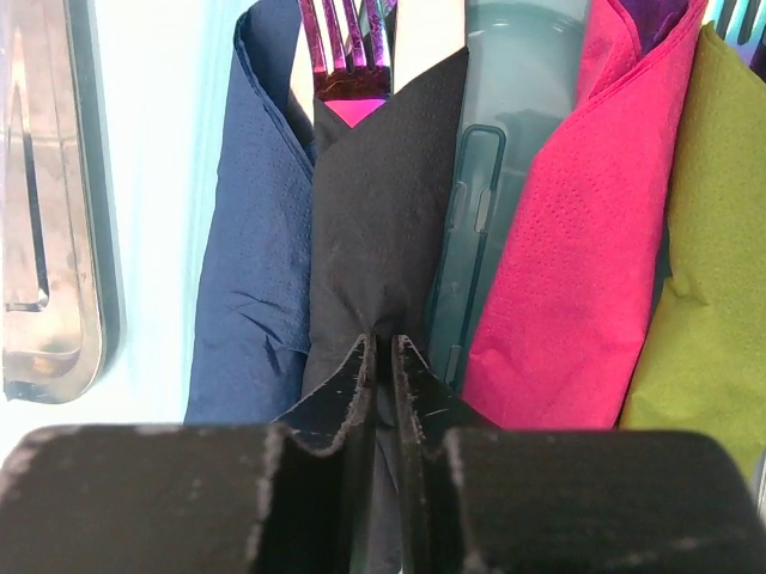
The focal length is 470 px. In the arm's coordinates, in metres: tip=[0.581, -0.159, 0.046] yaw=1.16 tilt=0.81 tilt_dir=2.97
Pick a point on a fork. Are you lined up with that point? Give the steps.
Fork: at (352, 84)
Spot straight below the gripper: (384, 342)
Offset right in the picture ≈ -0.008 m
Offset up in the picture ≈ 0.078 m
Picture right, in the arm's axes = (cos(yaw), sin(yaw)) = (cos(1.16), sin(1.16)) = (0.399, 0.917)
Picture up, in the arm's axes = (-sin(yaw), cos(yaw)) = (-0.917, 0.399)
Move = offset right × picture right + offset up × picture up = -0.008 × (0.399, 0.917) + 0.078 × (-0.917, 0.399) = (-0.075, 0.024) m
Goal = tip + move = (0.581, -0.159) + (-0.075, 0.024) = (0.506, -0.135) m
Distance to move = √((-0.075)² + 0.024²) = 0.079 m
Lined up (within 0.02 m)? 0.079 ≥ 0.02, so no
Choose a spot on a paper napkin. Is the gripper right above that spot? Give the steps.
Paper napkin: at (383, 203)
Spot straight below the gripper: (384, 342)
Offset right in the picture ≈ 0.003 m
Offset up in the picture ≈ 0.044 m
Picture right, in the arm's axes = (cos(yaw), sin(yaw)) = (cos(1.16), sin(1.16)) = (0.399, 0.917)
Picture up, in the arm's axes = (-sin(yaw), cos(yaw)) = (-0.917, 0.399)
Move = offset right × picture right + offset up × picture up = 0.003 × (0.399, 0.917) + 0.044 × (-0.917, 0.399) = (-0.039, 0.020) m
Goal = tip + move = (0.581, -0.159) + (-0.039, 0.020) = (0.542, -0.139) m
Distance to move = √((-0.039)² + 0.020²) = 0.044 m
Lined up (within 0.02 m)? 0.044 ≥ 0.02, so no
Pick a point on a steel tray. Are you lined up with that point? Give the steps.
Steel tray: at (42, 239)
Spot straight below the gripper: (384, 342)
Offset right in the picture ≈ -0.163 m
Offset up in the picture ≈ 0.034 m
Picture right, in the arm's axes = (cos(yaw), sin(yaw)) = (cos(1.16), sin(1.16)) = (0.399, 0.917)
Picture up, in the arm's axes = (-sin(yaw), cos(yaw)) = (-0.917, 0.399)
Move = offset right × picture right + offset up × picture up = -0.163 × (0.399, 0.917) + 0.034 × (-0.917, 0.399) = (-0.096, -0.136) m
Goal = tip + move = (0.581, -0.159) + (-0.096, -0.136) = (0.485, -0.295) m
Distance to move = √((-0.096)² + (-0.136)²) = 0.166 m
Lined up (within 0.02 m)? 0.166 ≥ 0.02, so no
